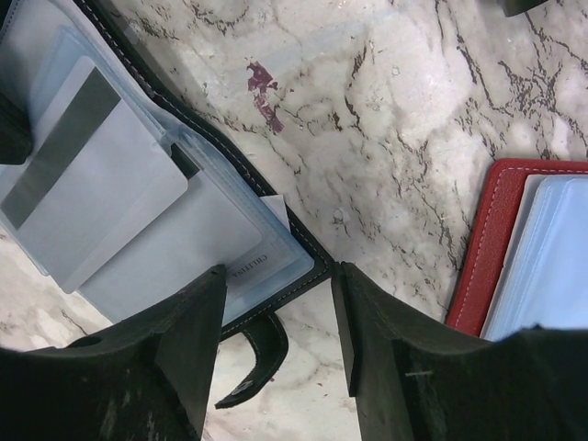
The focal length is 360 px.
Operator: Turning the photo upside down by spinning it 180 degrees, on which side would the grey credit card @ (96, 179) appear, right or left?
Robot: Right
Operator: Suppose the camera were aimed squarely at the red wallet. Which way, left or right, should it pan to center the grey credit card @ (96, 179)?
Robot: Left
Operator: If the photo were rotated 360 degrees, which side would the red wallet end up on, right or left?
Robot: Right
